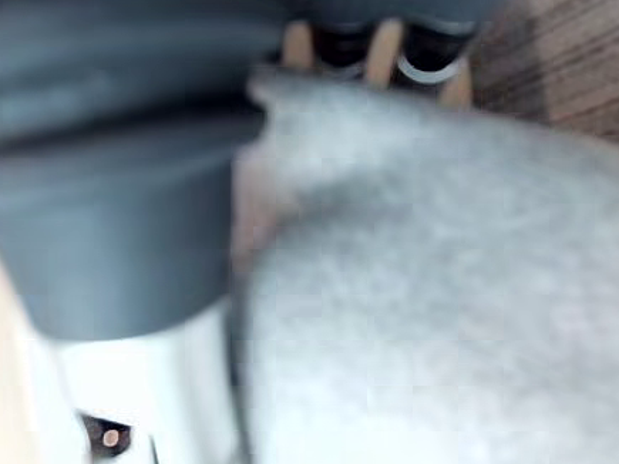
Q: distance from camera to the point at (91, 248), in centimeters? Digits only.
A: 6
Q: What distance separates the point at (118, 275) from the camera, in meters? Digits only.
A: 0.07
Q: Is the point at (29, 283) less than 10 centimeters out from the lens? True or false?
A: true
